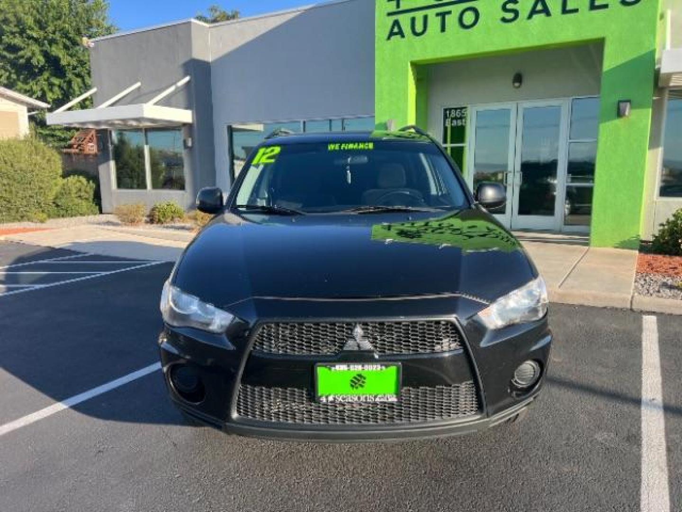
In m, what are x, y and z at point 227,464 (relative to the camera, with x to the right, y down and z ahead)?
(-0.62, 1.13, 2.72)

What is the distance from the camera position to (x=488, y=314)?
229cm

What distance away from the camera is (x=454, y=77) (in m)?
11.1

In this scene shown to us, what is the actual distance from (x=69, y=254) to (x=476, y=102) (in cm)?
901

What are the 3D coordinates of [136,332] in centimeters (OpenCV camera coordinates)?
(-202, 75, 498)

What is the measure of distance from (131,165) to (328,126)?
758 centimetres

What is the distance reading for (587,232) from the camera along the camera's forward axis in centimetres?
1035

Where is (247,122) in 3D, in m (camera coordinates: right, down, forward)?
(-2.68, -3.84, 14.49)

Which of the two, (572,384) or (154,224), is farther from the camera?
(154,224)

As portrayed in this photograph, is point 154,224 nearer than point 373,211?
No

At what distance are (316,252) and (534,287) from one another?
1.12 metres

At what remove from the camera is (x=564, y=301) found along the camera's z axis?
18.9 ft

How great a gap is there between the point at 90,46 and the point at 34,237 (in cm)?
797

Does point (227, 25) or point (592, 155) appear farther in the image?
point (227, 25)

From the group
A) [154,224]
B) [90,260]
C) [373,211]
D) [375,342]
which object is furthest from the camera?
[154,224]

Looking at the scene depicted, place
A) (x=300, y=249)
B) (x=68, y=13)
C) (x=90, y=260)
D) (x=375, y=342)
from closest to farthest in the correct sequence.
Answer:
(x=375, y=342)
(x=300, y=249)
(x=90, y=260)
(x=68, y=13)

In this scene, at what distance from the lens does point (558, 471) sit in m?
2.63

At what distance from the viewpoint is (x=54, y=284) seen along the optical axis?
721cm

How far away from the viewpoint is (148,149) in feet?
53.6

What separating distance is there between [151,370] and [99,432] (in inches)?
36.6

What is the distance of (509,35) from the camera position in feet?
28.6

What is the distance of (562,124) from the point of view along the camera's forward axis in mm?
10242

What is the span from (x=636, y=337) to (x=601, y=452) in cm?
221
